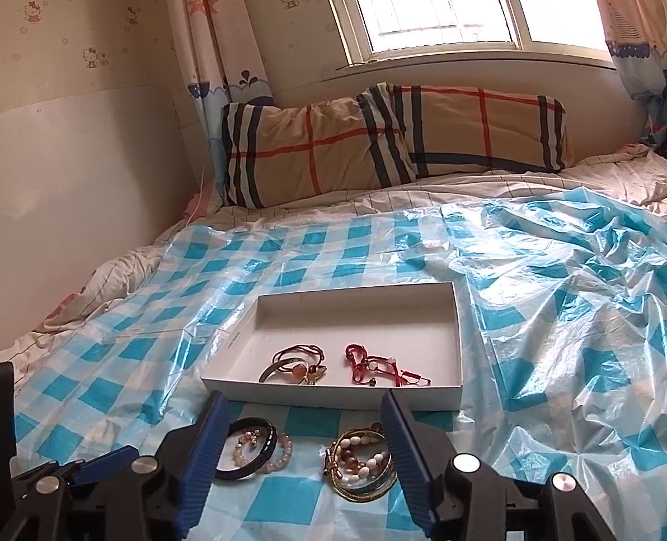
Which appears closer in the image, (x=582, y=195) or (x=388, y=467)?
(x=388, y=467)

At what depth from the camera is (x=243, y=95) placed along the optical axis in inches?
45.02

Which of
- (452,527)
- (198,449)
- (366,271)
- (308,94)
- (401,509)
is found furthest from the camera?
(308,94)

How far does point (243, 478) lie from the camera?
26.3 cm

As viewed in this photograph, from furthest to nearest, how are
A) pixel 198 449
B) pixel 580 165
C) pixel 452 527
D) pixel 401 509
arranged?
pixel 580 165, pixel 401 509, pixel 198 449, pixel 452 527

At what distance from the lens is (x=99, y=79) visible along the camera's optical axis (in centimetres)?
90.3

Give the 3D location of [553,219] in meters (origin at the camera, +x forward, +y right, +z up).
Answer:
(0.609, 0.457, 0.119)

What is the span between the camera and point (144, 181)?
3.695ft

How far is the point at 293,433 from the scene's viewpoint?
31.6 centimetres

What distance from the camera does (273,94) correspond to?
1.203m

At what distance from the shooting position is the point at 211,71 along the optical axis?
3.418ft

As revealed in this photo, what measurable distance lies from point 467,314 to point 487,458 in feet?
0.642

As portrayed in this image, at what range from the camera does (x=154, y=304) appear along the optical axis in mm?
667

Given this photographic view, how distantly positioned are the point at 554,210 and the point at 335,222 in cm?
55.1

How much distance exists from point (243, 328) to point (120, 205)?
86.9 centimetres

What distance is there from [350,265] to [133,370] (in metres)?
0.424

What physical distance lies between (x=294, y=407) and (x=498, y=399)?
21.2 centimetres

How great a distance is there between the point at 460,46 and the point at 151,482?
1499mm

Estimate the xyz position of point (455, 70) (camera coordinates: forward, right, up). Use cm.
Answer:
(101.3, 43.5, 71.3)

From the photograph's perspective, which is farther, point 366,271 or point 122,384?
point 366,271

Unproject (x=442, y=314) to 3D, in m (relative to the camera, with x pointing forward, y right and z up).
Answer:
(0.437, 0.144, -0.055)

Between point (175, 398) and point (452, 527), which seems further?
point (175, 398)

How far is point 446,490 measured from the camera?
6.8cm
